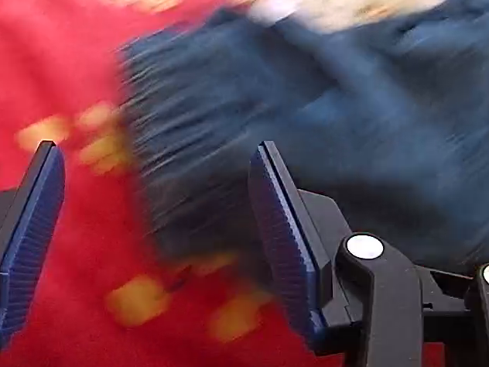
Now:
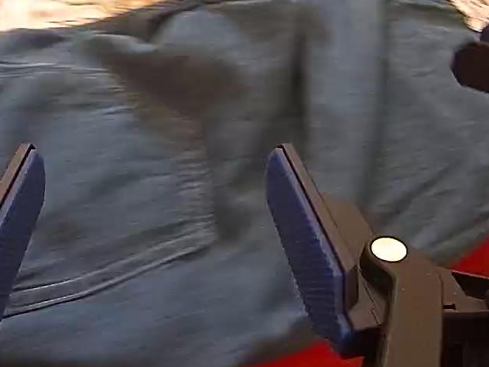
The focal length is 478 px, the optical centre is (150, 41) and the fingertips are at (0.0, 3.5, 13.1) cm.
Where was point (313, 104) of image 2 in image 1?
out of view
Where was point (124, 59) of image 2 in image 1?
[384, 57]
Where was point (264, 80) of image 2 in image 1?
[472, 90]
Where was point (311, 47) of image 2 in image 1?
out of view
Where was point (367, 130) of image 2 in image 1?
out of view
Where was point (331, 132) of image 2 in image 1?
out of view
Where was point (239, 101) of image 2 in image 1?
[456, 104]
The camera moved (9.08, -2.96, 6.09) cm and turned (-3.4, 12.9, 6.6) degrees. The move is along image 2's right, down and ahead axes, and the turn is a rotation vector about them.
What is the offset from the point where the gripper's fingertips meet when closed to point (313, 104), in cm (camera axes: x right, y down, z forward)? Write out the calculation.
Same point in image 1: out of view, so can't triangulate
Estimated depth ≈ 22.5 cm
Right of the camera ≈ 8.0 cm
Down from the camera ≈ 3.1 cm
From the fingertips = (right, down, depth) − fingertips = (8.0, 3.1, 22.5) − (0.0, 3.5, 13.1) = (8.0, -0.4, 9.4) cm
Between the fingers? no
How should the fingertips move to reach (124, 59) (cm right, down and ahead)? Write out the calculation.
Same point in image 1: (384, 57)
Lens distortion: too large to triangulate
Estimated depth ≈ 23.9 cm
Right of the camera = (x − centre x) × depth ÷ focal length = (124 − 150) × 23.9 ÷ 478 = -1.3 cm
Down from the camera = (y − centre y) × depth ÷ focal length = (59 − 41) × 23.9 ÷ 478 = 0.9 cm
From the fingertips = (right, down, depth) − fingertips = (-1.3, 0.9, 23.9) − (0.0, 3.5, 13.1) = (-1.3, -2.6, 10.8) cm
Between the fingers? no
